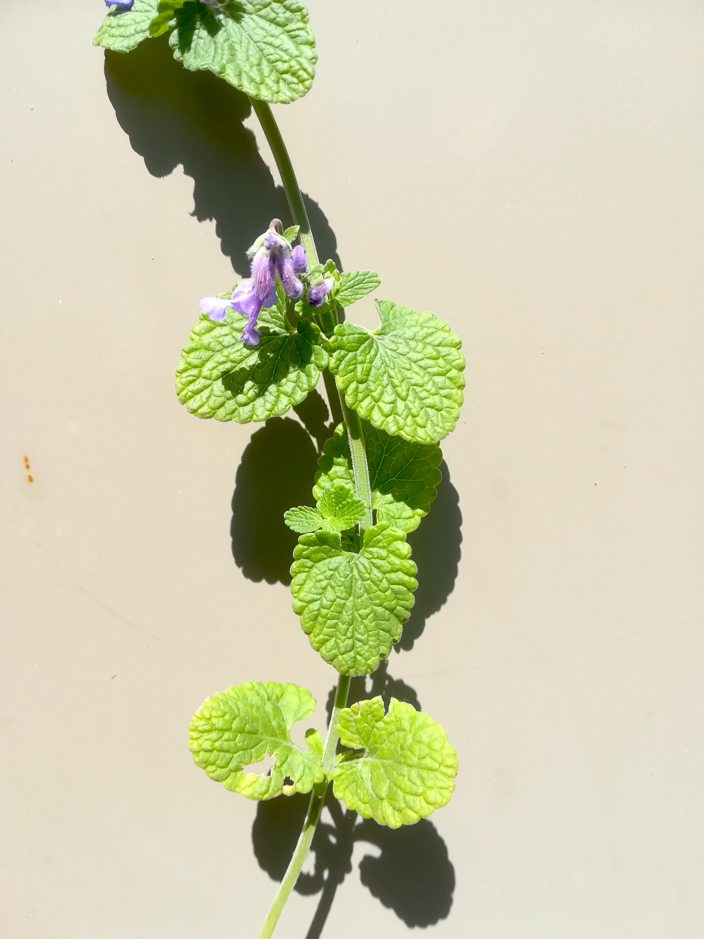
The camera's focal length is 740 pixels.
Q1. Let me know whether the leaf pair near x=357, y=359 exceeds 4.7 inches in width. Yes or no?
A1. No

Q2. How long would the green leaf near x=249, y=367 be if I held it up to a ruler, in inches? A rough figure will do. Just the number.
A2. 1

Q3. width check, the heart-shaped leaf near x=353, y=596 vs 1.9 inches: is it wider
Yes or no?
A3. No

